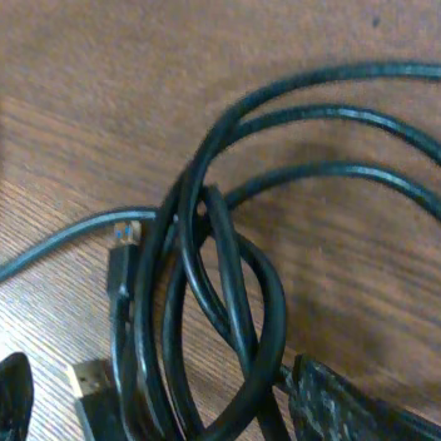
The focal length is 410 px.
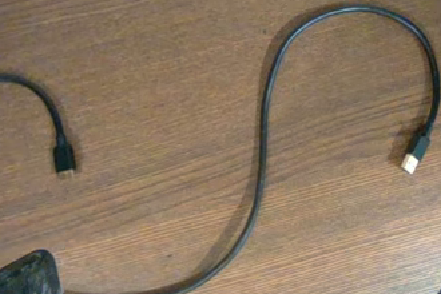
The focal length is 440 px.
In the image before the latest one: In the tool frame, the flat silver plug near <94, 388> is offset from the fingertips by 2 cm to the left, 5 cm down and 4 cm forward.
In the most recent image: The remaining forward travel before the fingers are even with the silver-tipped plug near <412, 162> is 22 cm.
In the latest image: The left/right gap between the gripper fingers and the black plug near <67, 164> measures 15 cm to the left.
